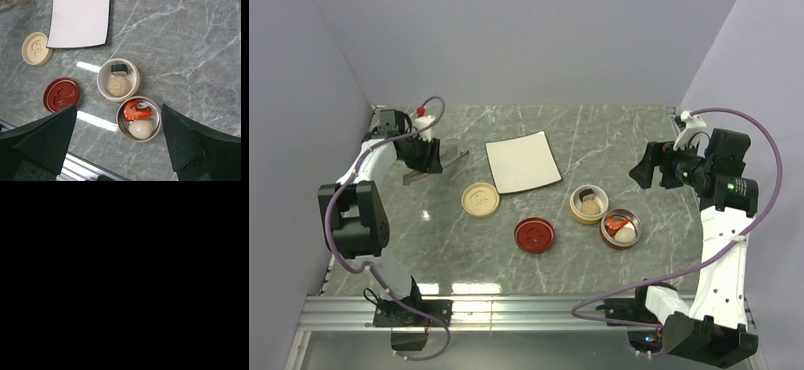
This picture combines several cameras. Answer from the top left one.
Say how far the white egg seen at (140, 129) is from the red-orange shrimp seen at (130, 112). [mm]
50
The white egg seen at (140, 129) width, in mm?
62
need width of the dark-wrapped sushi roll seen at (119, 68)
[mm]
43
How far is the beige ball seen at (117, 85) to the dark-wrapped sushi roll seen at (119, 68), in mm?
44
